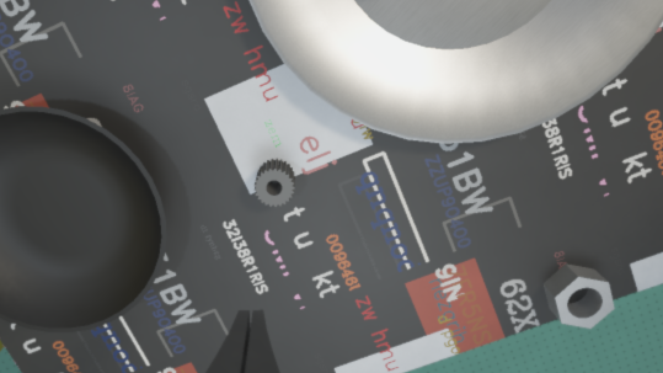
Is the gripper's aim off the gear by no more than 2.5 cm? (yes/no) Yes
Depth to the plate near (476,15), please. 29.3 cm
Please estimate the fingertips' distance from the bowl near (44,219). 22.0 cm
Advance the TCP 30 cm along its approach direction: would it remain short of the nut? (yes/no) No
